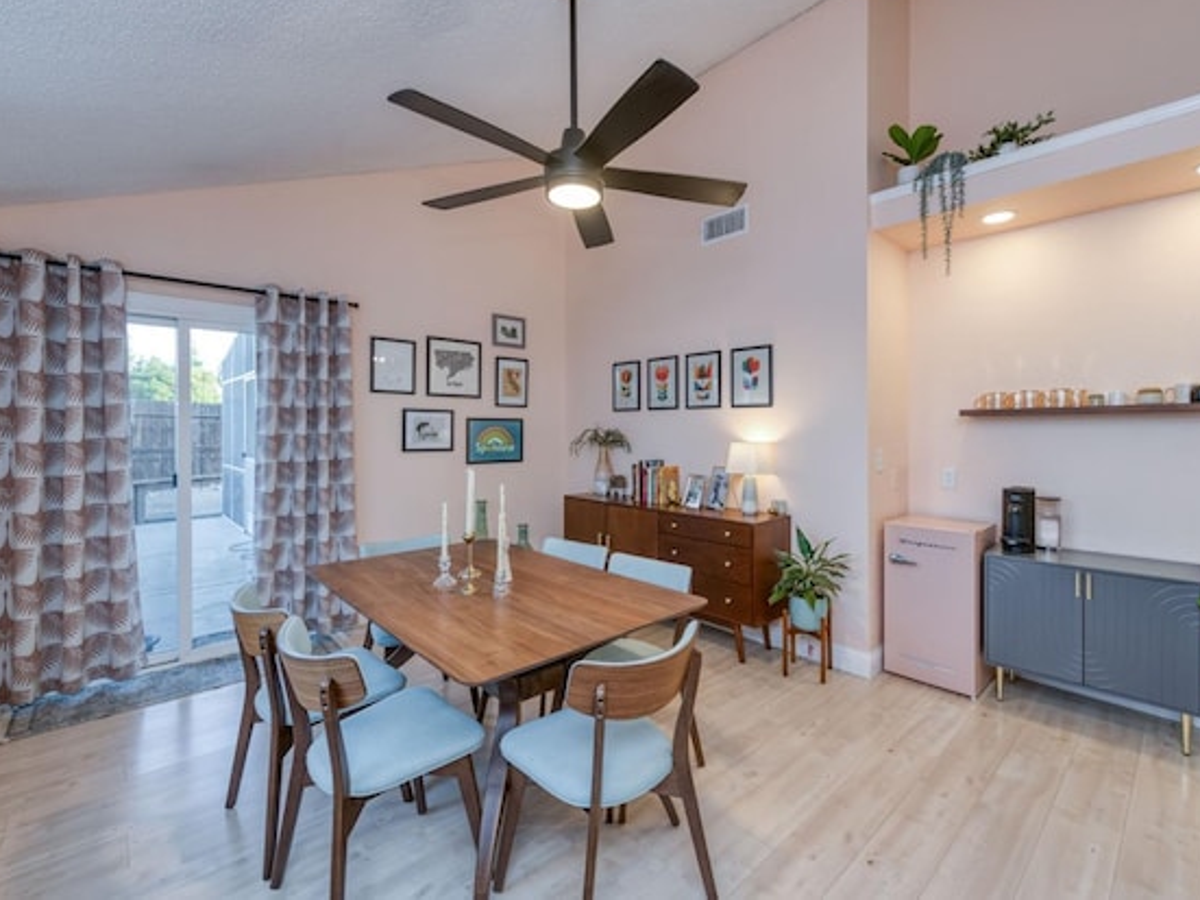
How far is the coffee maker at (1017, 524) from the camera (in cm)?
305.1
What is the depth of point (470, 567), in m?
2.346
